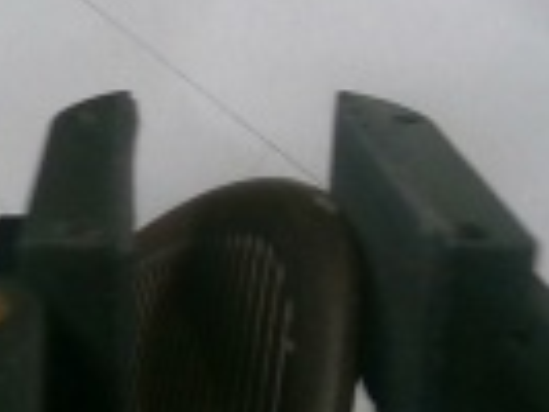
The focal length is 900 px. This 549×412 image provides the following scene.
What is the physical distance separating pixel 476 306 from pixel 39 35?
0.374m

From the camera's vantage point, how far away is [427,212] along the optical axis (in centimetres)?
8.3

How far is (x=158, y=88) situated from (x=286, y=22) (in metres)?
0.061

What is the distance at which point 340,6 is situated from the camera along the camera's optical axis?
12.38 inches

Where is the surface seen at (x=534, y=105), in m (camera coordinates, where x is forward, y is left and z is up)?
(0.259, -0.071, 0.029)

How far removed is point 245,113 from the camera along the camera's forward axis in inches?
12.65

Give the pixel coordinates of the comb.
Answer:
(229,393)

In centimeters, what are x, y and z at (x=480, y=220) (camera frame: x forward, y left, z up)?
(8.2, -1.8, -0.1)

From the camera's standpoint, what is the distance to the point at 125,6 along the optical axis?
0.386 meters

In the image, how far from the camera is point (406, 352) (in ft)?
0.282

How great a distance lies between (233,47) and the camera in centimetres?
33.8

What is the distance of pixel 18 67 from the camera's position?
419 millimetres

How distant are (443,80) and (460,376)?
0.206 meters

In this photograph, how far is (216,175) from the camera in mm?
318
